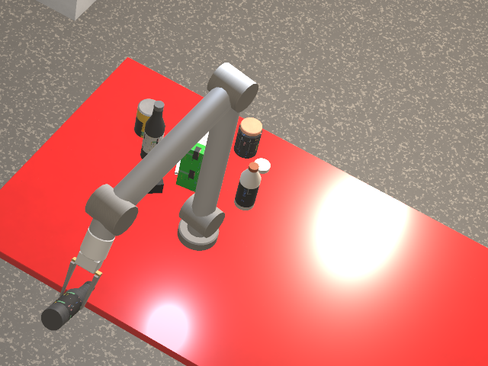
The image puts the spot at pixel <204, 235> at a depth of 3.9m.
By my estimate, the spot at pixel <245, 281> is 3.9m from the camera.
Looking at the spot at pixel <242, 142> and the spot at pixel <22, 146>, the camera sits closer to the spot at pixel <242, 142>.
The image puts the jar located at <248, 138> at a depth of 4.2m.
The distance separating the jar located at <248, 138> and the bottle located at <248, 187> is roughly 0.2m.
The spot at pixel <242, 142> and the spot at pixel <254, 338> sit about 0.7m from each other.
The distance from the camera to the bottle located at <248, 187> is 4.0m.
